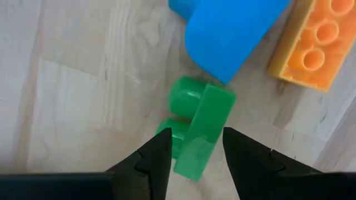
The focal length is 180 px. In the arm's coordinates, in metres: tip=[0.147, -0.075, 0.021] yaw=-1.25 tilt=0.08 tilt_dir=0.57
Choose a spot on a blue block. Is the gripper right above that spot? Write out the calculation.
Blue block: at (233, 30)
Spot straight below the gripper: (195, 130)
Gap right in the image ≈ 0.019 m
Gap up in the image ≈ 0.058 m
Image right, in the arm's axes = (cos(yaw), sin(yaw)) = (cos(-1.25), sin(-1.25)) = (0.315, -0.949)
Image up, in the arm's axes = (-sin(yaw), cos(yaw)) = (0.949, 0.315)
Move = gap right · image right + gap up · image up = 0.019 · (0.315, -0.949) + 0.058 · (0.949, 0.315) = (0.061, 0.000) m
Goal = tip + move = (0.147, -0.075) + (0.061, 0.000) = (0.208, -0.075) m
Distance to move = √(0.061² + 0.000²) = 0.061 m
Lined up (within 0.02 m)? 0.061 ≥ 0.02, so no
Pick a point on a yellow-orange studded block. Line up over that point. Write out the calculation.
Yellow-orange studded block: at (314, 47)
Spot straight below the gripper: (195, 130)
Gap right in the image ≈ 0.069 m
Gap up in the image ≈ 0.050 m
Image right, in the arm's axes = (cos(yaw), sin(yaw)) = (cos(-1.25), sin(-1.25)) = (0.315, -0.949)
Image up, in the arm's axes = (-sin(yaw), cos(yaw)) = (0.949, 0.315)
Move = gap right · image right + gap up · image up = 0.069 · (0.315, -0.949) + 0.050 · (0.949, 0.315) = (0.069, -0.050) m
Goal = tip + move = (0.147, -0.075) + (0.069, -0.050) = (0.216, -0.125) m
Distance to move = √(0.069² + (-0.050)²) = 0.085 m
Lined up before moving (within 0.02 m)? 0.085 ≥ 0.02, so no
